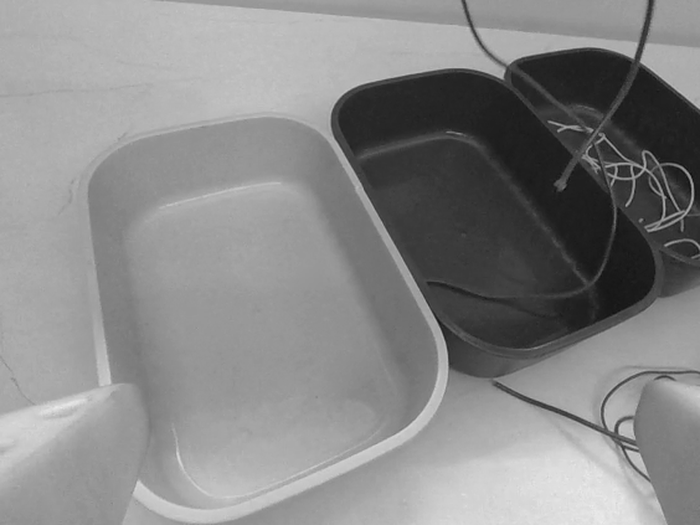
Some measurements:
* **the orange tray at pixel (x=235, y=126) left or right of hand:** Left
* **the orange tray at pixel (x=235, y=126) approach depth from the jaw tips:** 0.269m
